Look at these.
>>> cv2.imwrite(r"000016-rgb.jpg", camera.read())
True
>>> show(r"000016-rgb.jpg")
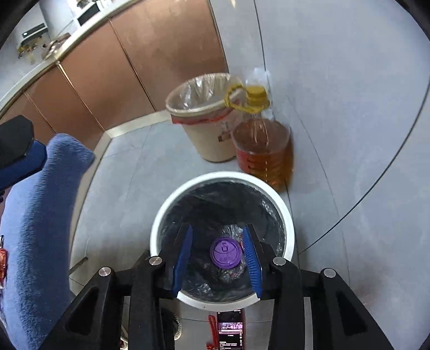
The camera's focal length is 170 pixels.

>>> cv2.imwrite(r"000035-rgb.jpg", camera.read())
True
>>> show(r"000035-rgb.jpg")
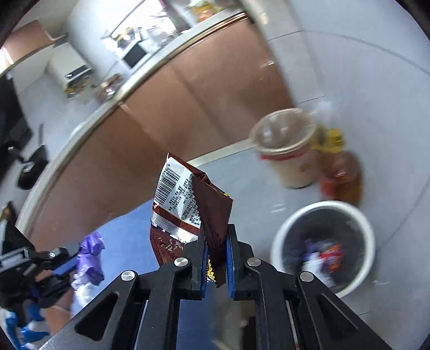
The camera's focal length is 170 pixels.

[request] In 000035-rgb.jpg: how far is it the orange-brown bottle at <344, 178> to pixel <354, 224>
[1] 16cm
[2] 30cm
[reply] 1
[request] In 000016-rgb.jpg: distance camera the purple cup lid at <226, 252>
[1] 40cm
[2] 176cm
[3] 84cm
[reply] 1
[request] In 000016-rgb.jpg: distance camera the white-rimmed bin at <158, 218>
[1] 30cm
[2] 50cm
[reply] 1
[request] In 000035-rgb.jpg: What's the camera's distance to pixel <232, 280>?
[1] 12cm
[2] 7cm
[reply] 2
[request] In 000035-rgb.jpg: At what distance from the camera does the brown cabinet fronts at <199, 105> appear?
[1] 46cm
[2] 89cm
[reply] 2
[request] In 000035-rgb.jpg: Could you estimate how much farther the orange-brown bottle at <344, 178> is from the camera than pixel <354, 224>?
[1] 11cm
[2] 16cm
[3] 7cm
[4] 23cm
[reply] 1
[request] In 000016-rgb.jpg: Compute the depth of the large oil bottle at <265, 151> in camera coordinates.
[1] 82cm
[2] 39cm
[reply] 2
